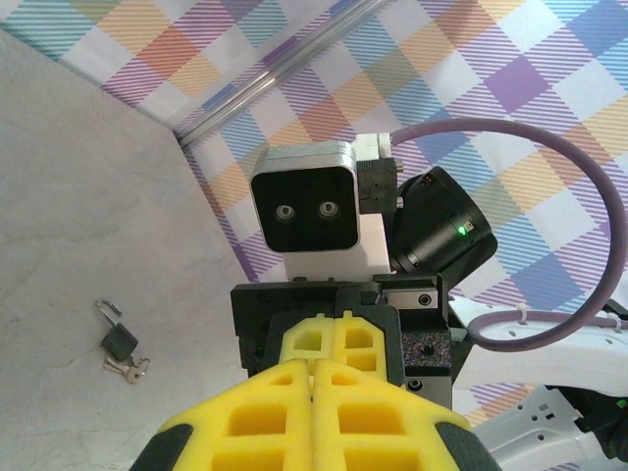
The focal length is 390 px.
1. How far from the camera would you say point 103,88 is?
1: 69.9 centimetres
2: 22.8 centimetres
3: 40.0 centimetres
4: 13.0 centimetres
1
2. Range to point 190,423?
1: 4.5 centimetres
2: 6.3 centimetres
2
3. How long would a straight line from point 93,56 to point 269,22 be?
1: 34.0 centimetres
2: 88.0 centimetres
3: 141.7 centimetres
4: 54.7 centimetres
1
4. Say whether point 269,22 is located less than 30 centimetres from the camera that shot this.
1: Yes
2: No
2
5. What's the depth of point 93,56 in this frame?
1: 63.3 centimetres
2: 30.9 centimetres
1
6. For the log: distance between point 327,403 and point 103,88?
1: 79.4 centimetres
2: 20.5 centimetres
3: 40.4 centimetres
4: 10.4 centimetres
1
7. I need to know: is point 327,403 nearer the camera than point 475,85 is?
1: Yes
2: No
1
